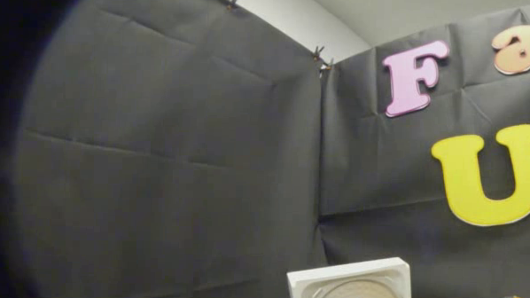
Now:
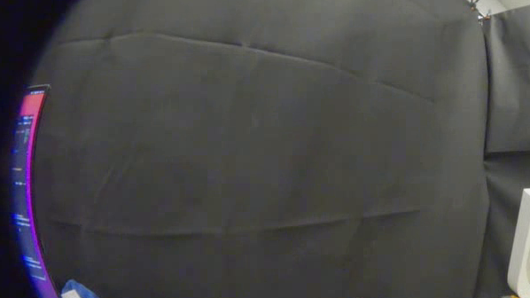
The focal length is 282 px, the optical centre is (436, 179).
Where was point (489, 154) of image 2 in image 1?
[323, 217]
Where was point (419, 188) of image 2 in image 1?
[243, 259]
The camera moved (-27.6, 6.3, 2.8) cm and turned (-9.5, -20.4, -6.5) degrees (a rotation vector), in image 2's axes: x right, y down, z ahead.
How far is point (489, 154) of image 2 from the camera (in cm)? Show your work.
Same point in image 1: (323, 217)
Lens distortion: too large to triangulate
Depth by eye ~ 113.3 cm
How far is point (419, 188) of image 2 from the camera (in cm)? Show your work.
Same point in image 1: (243, 259)
Lens distortion: too large to triangulate
Depth by eye ~ 85.8 cm
